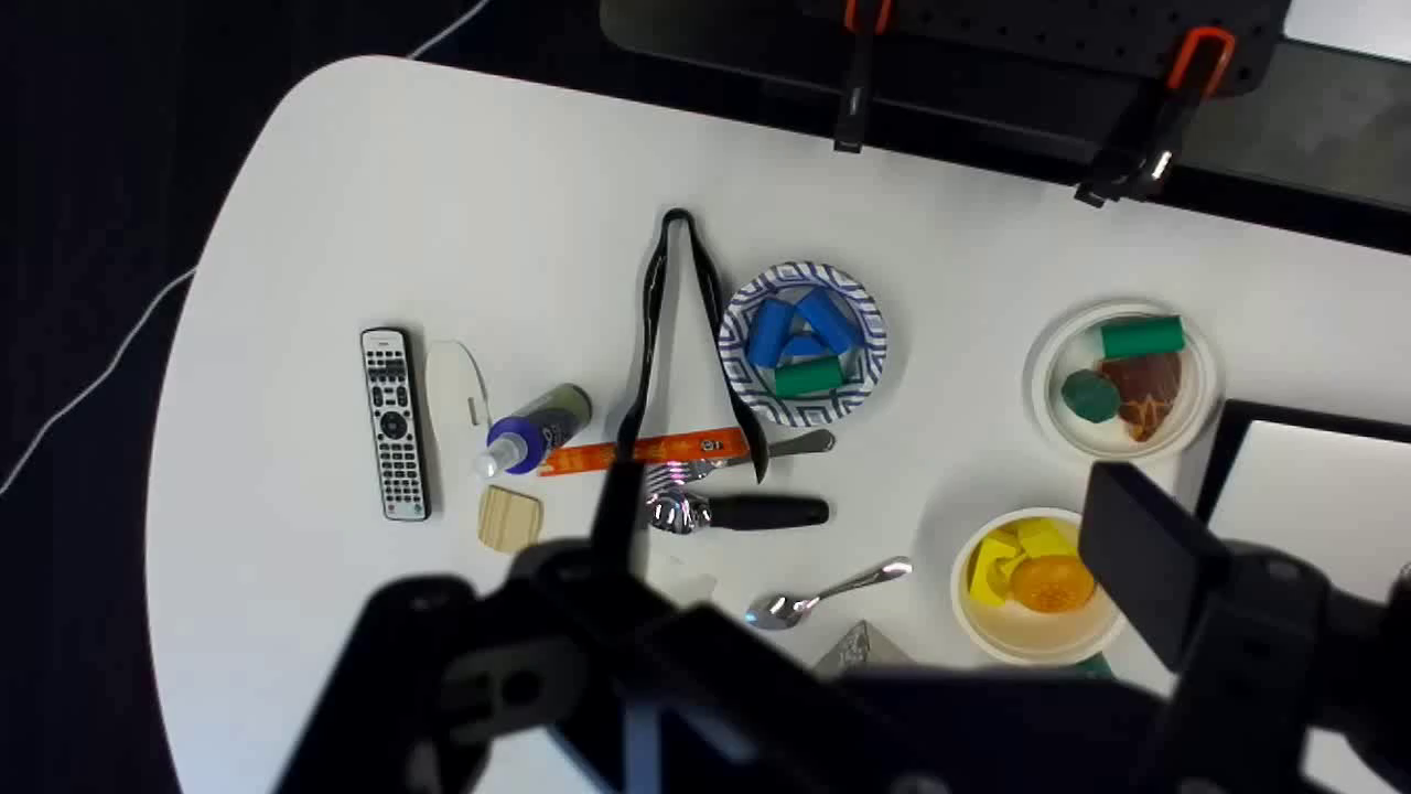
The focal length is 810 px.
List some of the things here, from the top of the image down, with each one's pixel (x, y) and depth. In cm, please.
1. black tongs: [708, 279]; 75.6 cm
2. patterned paper bowl: [788, 280]; 73.1 cm
3. blue block: [817, 308]; 72.7 cm
4. blue block: [771, 325]; 73.9 cm
5. green cylinder: [1124, 339]; 69.8 cm
6. white bowl: [1073, 343]; 72.4 cm
7. blue block: [806, 345]; 74.5 cm
8. green cylinder: [825, 374]; 74.3 cm
9. remote control: [391, 392]; 83.4 cm
10. metal fork: [657, 478]; 81.8 cm
11. yellow block: [1038, 538]; 73.0 cm
12. yellow block: [987, 586]; 74.3 cm
13. metal spoon: [772, 611]; 81.9 cm
14. white bowl: [1011, 633]; 75.4 cm

